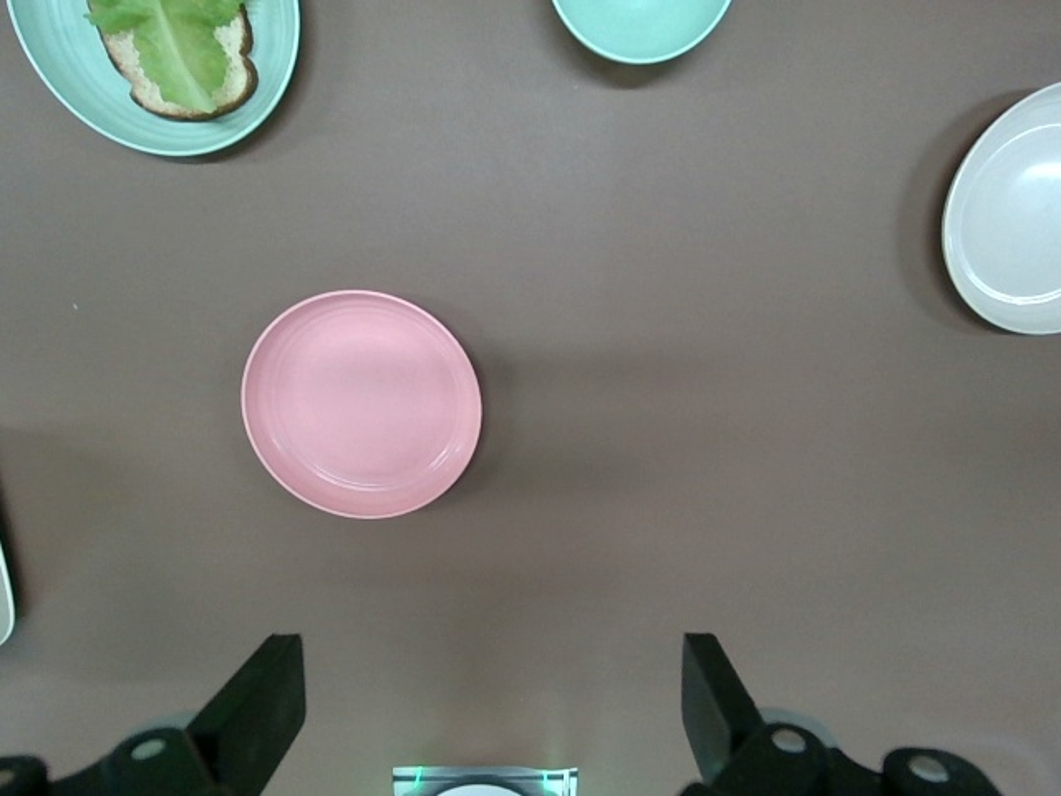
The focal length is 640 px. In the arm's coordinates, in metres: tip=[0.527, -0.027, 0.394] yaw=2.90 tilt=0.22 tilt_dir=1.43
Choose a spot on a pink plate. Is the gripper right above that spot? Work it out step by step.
Pink plate: at (362, 405)
Going straight down, the gripper lands at: (512, 337)
Offset right in the picture ≈ -0.131 m
Offset up in the picture ≈ -0.056 m
Picture right, in the arm's axes = (cos(yaw), sin(yaw)) = (cos(2.90), sin(2.90)) = (-0.971, 0.239)
Picture up, in the arm's axes = (-sin(yaw), cos(yaw)) = (-0.239, -0.971)
Move = offset right · picture right + offset up · picture up = -0.131 · (-0.971, 0.239) + (-0.056) · (-0.239, -0.971) = (0.141, 0.023) m
Goal = tip + move = (0.527, -0.027) + (0.141, 0.023) = (0.668, -0.004) m
Length of the move = √(0.141² + 0.023²) = 0.143 m
Lined up (within 0.02 m)? 0.143 ≥ 0.02, so no
